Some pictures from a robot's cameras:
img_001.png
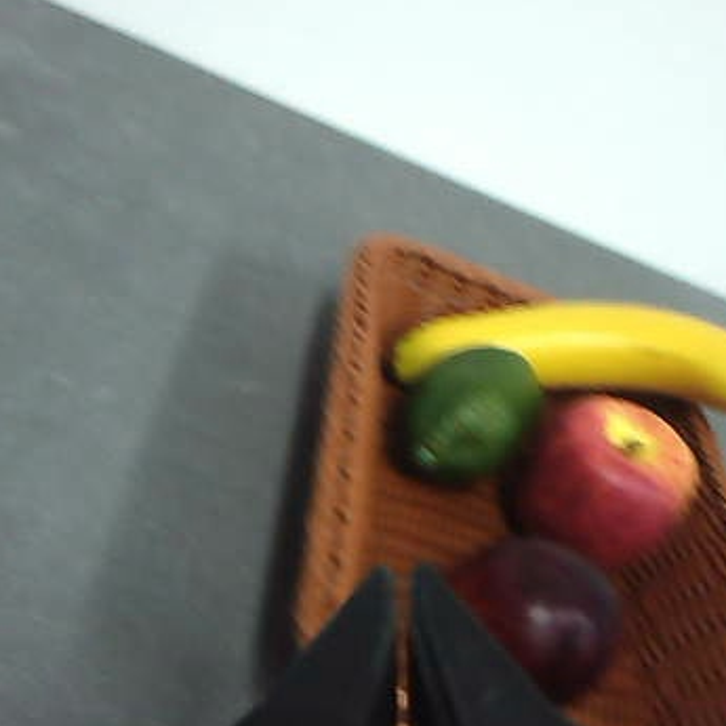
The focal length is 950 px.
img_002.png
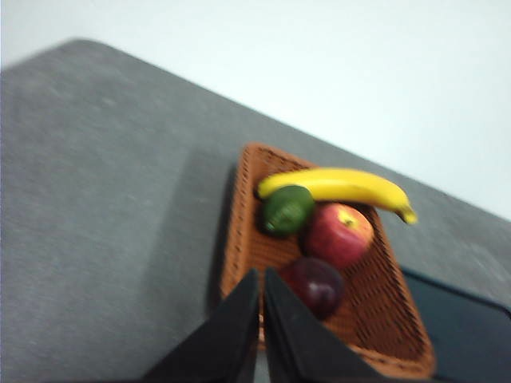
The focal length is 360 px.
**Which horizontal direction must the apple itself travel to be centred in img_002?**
left

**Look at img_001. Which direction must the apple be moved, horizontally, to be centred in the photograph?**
left

